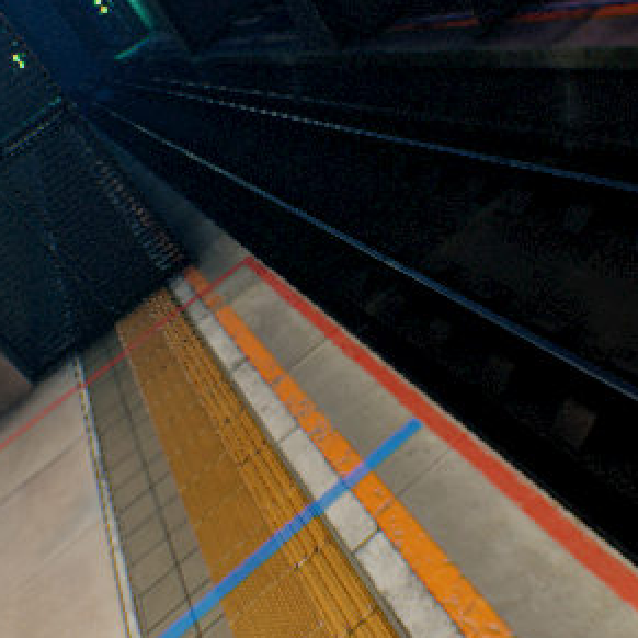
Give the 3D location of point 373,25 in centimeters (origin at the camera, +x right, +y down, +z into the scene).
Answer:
(110, -586, 1347)

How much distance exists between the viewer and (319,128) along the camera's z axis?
1443 centimetres

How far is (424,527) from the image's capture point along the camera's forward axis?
4239 mm

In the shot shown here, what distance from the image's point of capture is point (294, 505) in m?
4.93

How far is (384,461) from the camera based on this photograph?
4805 mm

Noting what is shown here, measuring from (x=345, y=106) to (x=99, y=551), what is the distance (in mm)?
11156

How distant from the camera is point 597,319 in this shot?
255 inches

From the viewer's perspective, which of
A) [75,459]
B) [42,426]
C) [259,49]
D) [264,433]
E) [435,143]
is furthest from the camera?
[259,49]

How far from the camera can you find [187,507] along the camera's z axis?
5.56 metres

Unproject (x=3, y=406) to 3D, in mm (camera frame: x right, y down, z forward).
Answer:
(-3919, 1058, 8884)

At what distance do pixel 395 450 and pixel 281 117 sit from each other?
1271 centimetres

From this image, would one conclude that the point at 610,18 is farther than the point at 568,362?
Yes

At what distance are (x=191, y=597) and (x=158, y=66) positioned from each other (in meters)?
33.1

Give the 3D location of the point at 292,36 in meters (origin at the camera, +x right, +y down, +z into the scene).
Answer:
(-0.69, -7.62, 18.25)

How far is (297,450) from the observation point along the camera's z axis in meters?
5.36

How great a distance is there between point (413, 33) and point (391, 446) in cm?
959

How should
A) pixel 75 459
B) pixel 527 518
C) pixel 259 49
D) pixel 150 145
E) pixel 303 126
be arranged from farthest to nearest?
pixel 150 145 > pixel 259 49 > pixel 303 126 > pixel 75 459 > pixel 527 518

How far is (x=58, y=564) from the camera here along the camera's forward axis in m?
5.89

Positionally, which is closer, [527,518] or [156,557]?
[527,518]

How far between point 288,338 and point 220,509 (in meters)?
1.87

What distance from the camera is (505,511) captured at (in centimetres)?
401

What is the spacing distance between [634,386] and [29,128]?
6.93 meters

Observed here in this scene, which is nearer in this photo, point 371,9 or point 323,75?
point 371,9
